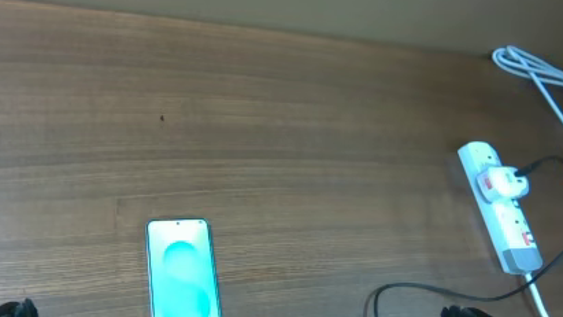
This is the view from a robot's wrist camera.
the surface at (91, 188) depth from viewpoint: 47 cm
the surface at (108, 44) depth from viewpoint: 57 cm
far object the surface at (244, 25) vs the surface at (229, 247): the surface at (244, 25)
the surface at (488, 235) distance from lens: 67 cm
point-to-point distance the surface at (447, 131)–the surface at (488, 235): 18 cm
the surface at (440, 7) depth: 74 cm
